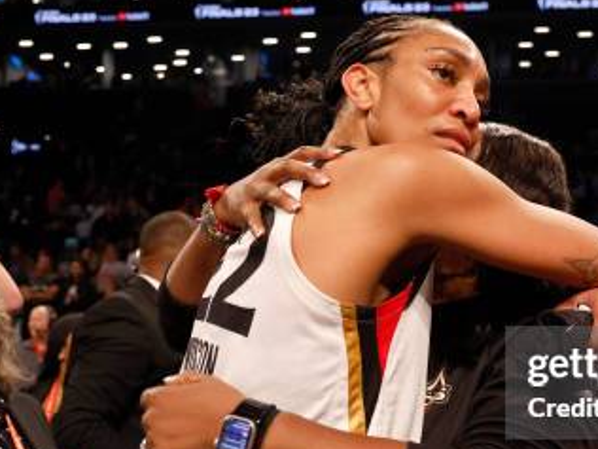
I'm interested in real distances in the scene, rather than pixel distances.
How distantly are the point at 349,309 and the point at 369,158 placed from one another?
220 millimetres

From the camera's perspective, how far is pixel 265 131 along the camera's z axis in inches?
88.4

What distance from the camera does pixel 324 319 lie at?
162 cm

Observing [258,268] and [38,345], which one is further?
[38,345]

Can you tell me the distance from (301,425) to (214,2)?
17.5 m

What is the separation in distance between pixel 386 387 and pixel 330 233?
216mm

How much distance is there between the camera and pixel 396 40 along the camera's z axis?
1.95 meters

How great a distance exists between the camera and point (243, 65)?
19918mm

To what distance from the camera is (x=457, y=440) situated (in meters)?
1.73

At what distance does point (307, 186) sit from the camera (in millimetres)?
1734

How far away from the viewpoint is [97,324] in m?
4.04

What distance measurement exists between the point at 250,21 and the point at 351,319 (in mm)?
17065

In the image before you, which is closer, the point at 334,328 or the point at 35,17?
the point at 334,328

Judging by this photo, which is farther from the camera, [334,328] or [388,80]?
[388,80]

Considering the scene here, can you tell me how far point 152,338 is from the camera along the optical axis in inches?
156

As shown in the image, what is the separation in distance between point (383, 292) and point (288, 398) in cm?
19

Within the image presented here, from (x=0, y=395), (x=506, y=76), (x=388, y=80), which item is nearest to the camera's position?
(x=388, y=80)

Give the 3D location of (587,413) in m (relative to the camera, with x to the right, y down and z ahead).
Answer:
(0.43, 0.29, 1.86)

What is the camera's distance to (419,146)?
66.7 inches

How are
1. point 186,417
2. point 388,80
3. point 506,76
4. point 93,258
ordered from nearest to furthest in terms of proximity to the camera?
point 186,417
point 388,80
point 93,258
point 506,76

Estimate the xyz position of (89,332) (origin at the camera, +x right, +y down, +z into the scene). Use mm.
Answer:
(-660, 342, 4041)

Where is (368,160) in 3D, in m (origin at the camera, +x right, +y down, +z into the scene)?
(0.09, -0.09, 1.70)

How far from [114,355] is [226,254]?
2.16m
